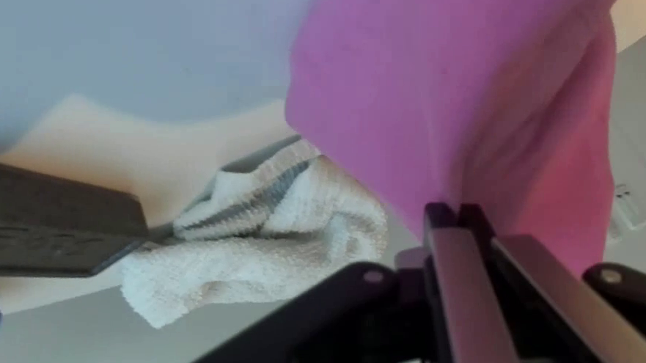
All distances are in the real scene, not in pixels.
The estimated distance from the spot at <104, 97> to the spot at <91, 7> is 5.4 centimetres.
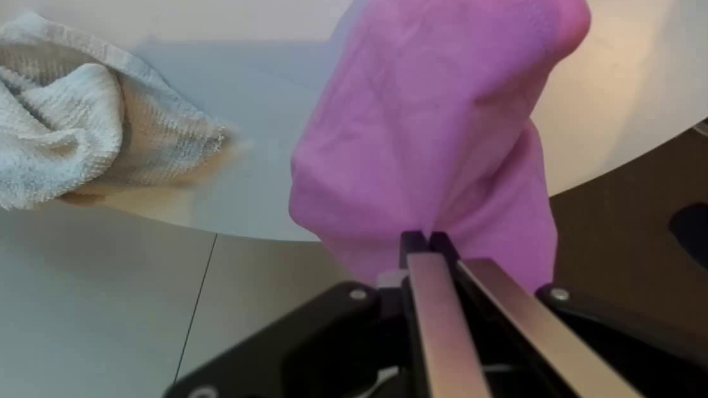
The estimated distance from the spot at <133, 310> to the spot at <653, 54> is 74.8 centimetres.
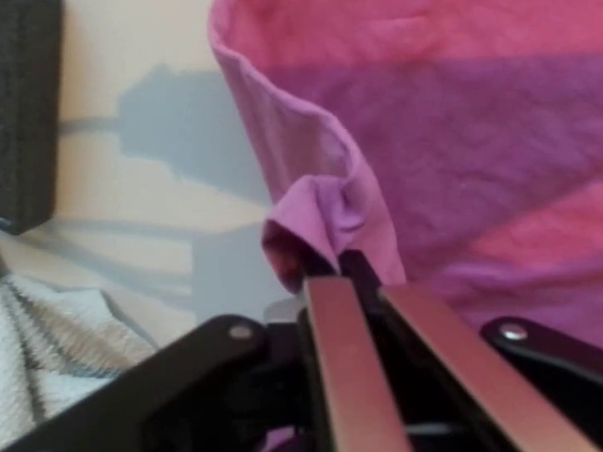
The estimated distance from the spot at <87, 370> to the spot at <119, 166> is 14.2 centimetres.
